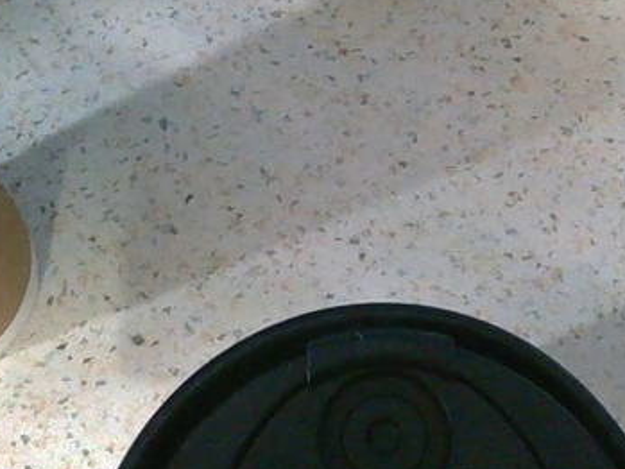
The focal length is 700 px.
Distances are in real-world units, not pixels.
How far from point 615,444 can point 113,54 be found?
0.708 ft

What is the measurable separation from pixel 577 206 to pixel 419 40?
82mm

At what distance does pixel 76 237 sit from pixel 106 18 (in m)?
0.084

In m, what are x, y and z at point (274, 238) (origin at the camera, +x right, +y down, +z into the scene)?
(-0.012, 0.002, 0.227)

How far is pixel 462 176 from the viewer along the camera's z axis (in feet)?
0.758

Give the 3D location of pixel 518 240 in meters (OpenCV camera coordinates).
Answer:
(0.066, 0.002, 0.222)

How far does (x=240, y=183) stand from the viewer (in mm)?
234

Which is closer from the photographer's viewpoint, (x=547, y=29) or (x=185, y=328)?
(x=185, y=328)

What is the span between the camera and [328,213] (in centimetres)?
22.9

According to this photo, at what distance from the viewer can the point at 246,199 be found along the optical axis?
0.762 ft

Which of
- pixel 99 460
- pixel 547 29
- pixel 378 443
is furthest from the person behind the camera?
pixel 547 29

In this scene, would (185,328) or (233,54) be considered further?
(233,54)

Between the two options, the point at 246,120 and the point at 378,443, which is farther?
the point at 246,120

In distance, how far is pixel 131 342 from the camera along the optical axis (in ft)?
0.712

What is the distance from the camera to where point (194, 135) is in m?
0.242

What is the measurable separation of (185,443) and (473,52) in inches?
7.51

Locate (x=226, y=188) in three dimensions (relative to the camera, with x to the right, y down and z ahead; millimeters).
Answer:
(-28, -15, 234)

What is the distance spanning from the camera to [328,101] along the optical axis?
24.4 centimetres

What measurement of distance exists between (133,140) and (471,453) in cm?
17.9

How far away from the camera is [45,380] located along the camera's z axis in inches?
8.44

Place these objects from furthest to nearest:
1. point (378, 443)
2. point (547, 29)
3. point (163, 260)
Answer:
point (547, 29) > point (163, 260) > point (378, 443)

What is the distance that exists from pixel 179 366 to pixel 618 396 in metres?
0.132

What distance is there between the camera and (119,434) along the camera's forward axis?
0.680 feet
